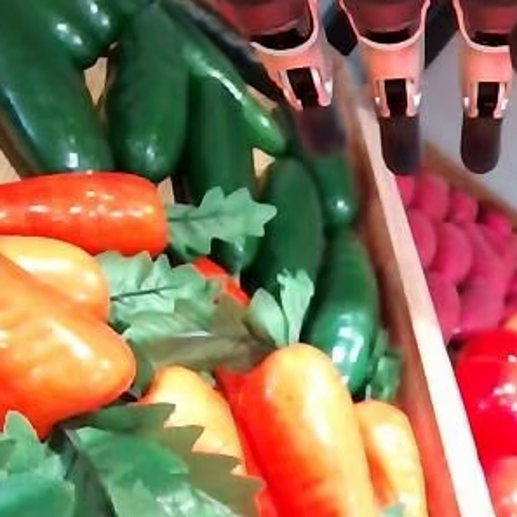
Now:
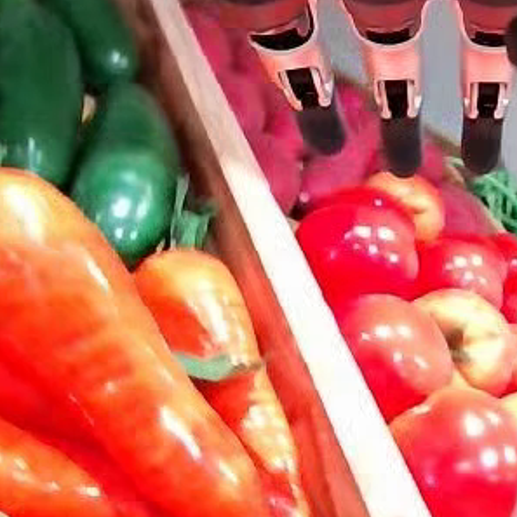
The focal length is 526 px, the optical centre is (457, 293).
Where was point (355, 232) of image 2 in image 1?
[504, 389]
